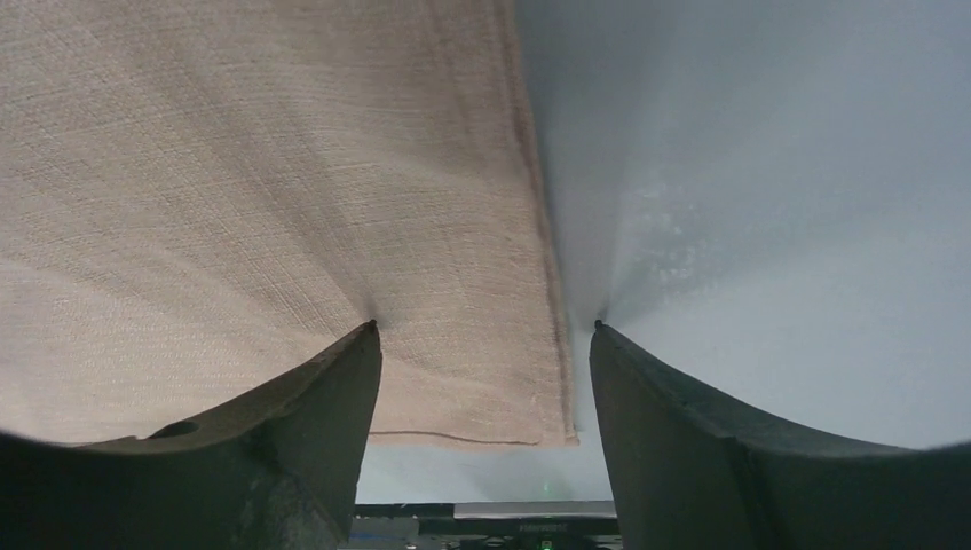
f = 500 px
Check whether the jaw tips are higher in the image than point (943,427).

yes

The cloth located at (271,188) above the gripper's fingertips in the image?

yes

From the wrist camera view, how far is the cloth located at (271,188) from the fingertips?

about 0.071 metres

